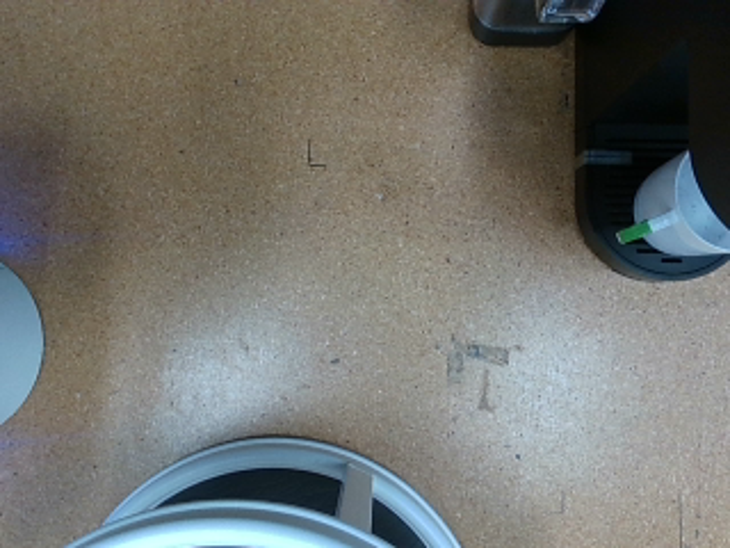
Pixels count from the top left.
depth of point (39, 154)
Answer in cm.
roughly 52.4 centimeters
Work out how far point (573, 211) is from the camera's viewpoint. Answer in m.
roughly 0.516 meters
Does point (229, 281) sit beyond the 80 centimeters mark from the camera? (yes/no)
no
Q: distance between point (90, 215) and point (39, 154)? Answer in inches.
roughly 2.4 inches
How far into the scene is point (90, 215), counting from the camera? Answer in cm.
roughly 52.1 centimeters
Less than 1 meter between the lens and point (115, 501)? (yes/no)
yes
